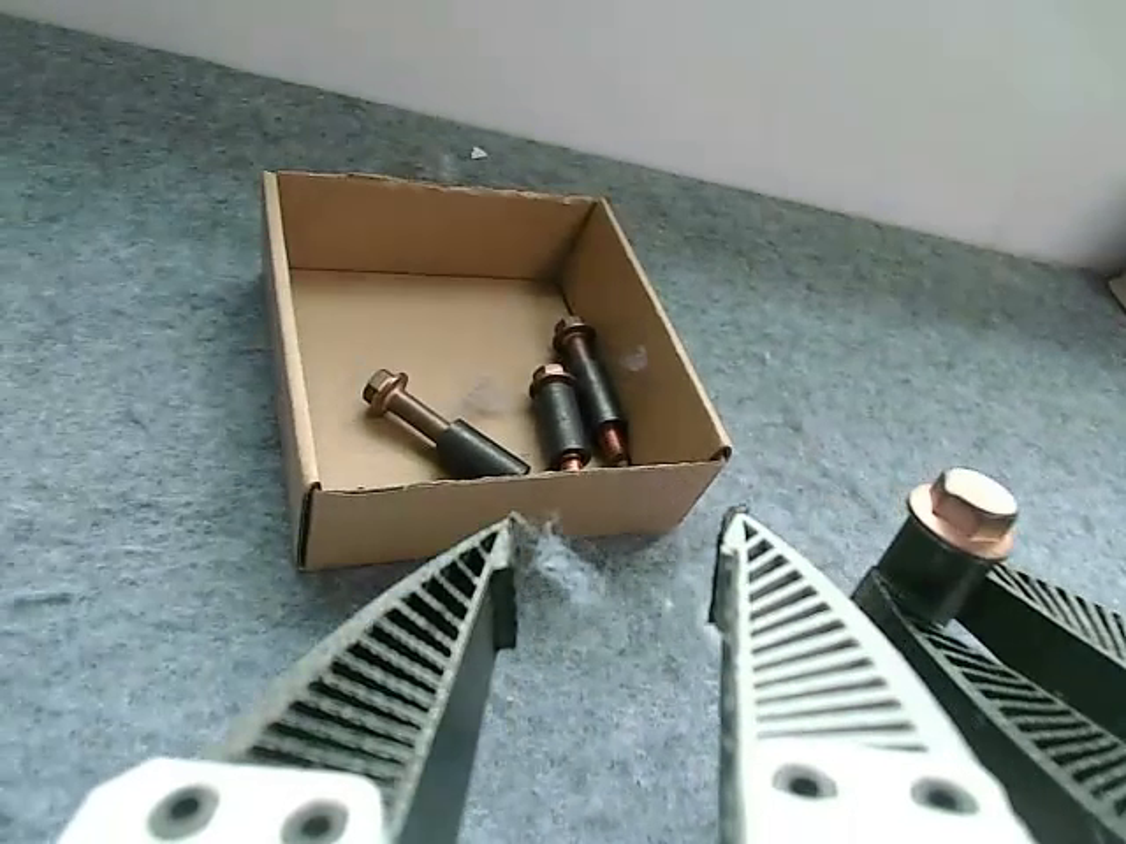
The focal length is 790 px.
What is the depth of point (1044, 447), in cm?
43.9
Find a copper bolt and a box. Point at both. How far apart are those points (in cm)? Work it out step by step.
Copper bolt: pixel (968, 509), depth ≈ 15.0 cm
Box: pixel (431, 282), depth ≈ 37.3 cm
Gap across the image ≈ 16.1 cm
Depth gap = 37.3 - 15.0 = 22.3 cm
Distance = sqrt(gap across the image^2 + depth gap^2) = sqrt(16.1^2 + 22.3^2) = 27.5 cm
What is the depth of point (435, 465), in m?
0.309
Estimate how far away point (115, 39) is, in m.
0.426
